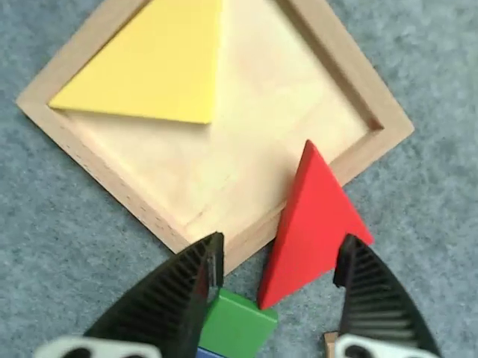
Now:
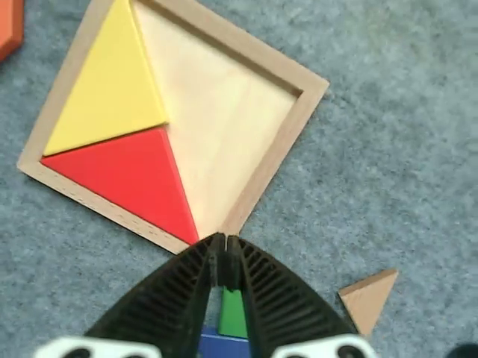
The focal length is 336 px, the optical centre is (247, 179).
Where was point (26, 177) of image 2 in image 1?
[23, 114]
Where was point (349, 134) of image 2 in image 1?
[403, 187]
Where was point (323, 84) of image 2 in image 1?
[407, 128]
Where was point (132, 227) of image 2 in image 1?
[137, 212]
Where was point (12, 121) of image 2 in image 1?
[21, 38]
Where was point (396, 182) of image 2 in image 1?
[425, 248]
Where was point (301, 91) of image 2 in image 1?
[381, 126]
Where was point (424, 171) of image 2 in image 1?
[456, 247]
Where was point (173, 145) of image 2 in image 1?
[211, 136]
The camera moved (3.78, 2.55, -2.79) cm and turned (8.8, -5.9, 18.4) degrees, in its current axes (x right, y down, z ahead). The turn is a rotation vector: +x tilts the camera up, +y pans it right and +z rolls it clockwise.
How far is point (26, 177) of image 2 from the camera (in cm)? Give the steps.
Same point in image 1: (23, 114)
Lens distortion: small
Without the rotation = (23, 114) rotated by (-8.8, 5.9, -18.4) degrees = (69, 232)
Parallax in y = 232 - 177 = 55 px
Pixels from centre = 232 - 179 = 53 px
Depth = (focal length · move down - pixels from centre · move ahead) / parallax = (336 · 2.55 - 53 · (-2.79)) / 55 = (856.8 - (-147.87)) / 55 = 1004.67 / 55 = 18.3 cm
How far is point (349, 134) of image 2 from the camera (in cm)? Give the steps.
Same point in image 1: (403, 187)
Lens distortion: small
Without the rotation = (403, 187) rotated by (-8.8, 5.9, -18.4) degrees = (450, 181)
Parallax in x = 450 - 349 = 101 px
Pixels from centre = 450 - 247 = 203 px
Depth = (focal length · move right - pixels from centre · move ahead) / parallax = (336 · 3.78 - 203 · (-2.79)) / 101 = (1270.08 - (-566.37)) / 101 = 1836.45 / 101 = 18.2 cm
